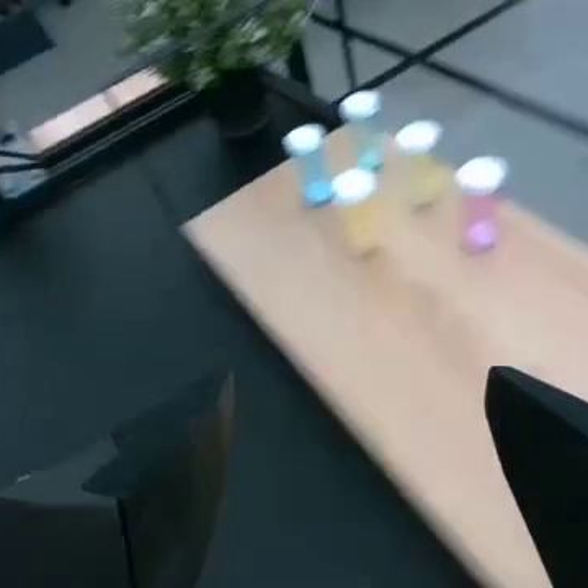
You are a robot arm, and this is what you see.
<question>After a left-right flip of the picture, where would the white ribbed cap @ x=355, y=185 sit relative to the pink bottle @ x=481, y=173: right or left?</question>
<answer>right</answer>
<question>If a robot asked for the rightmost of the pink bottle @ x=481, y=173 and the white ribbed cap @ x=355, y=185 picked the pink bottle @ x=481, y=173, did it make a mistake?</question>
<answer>no</answer>
